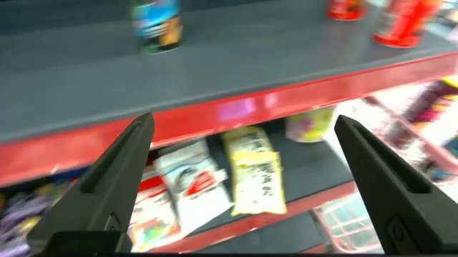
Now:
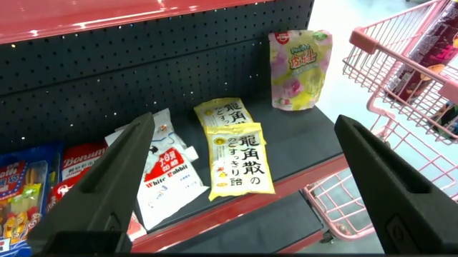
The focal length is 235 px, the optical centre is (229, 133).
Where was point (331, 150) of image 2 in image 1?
[336, 179]
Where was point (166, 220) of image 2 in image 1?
[199, 228]
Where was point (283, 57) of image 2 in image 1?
hidden
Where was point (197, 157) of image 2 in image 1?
[225, 178]
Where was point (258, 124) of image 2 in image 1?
[276, 153]
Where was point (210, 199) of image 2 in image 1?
[232, 215]
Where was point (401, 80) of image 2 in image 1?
[394, 129]
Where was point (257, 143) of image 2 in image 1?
[273, 171]
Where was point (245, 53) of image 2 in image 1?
hidden
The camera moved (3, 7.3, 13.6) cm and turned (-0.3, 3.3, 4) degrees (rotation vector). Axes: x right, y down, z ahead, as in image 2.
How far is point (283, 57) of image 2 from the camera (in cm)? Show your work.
In image 1: hidden, so can't triangulate
Estimated depth ≈ 58.4 cm
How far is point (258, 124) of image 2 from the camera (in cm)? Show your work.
In image 1: (276, 153)
Lens distortion: small
Corrected for the turn = (276, 153) rotated by (0.3, -3.3, -4) degrees = (263, 149)
Shift in y = 149 − 124 = 25 px
Pixels from centre = 149 − 133 = 16 px
Depth = (focal length × move down − pixels from centre × move ahead) / shift = (235 × 7.3 − 16 × 13.6) / 25 = (1715.5 − 217.6) / 25 = 1497.9 / 25 = 59.9 cm
